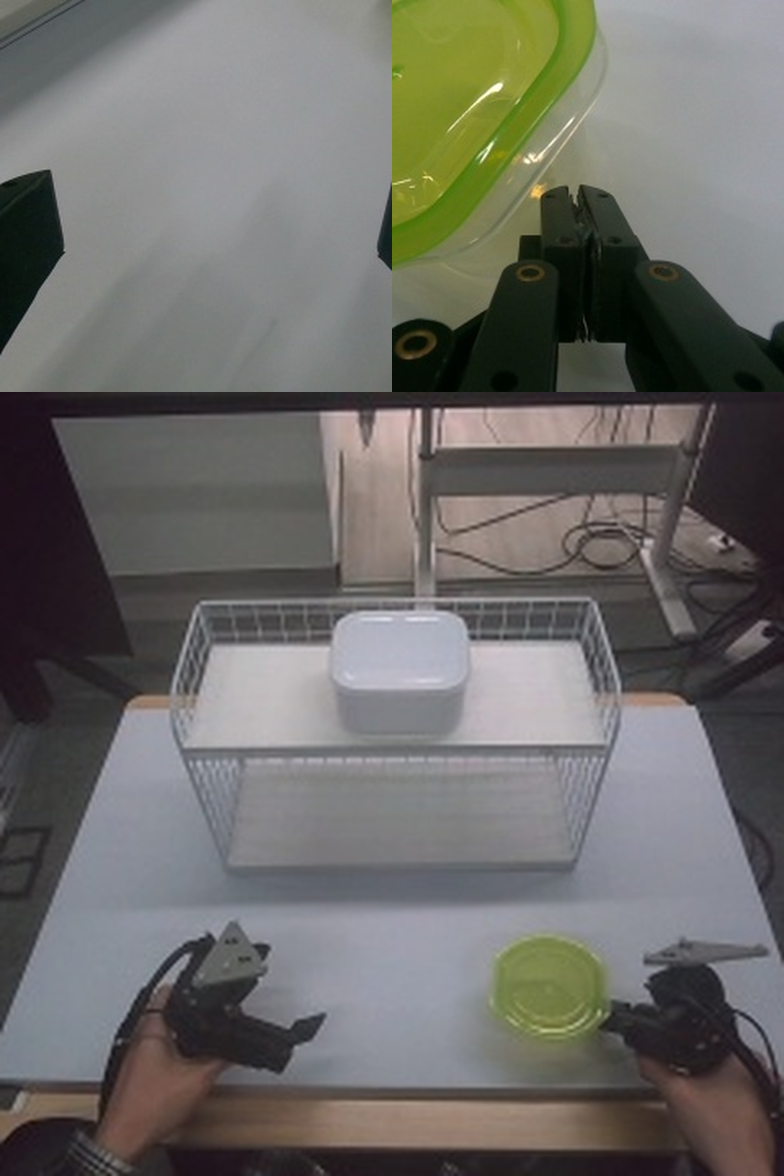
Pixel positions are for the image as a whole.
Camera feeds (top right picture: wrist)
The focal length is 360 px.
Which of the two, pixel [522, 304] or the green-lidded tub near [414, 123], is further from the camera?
The green-lidded tub near [414, 123]
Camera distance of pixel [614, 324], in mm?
Approx. 78 mm
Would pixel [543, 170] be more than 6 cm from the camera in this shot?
Yes
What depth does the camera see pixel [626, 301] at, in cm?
Approx. 7.4 cm
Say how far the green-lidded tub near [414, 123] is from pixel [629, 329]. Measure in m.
Approx. 0.145 m
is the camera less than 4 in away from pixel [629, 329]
Yes
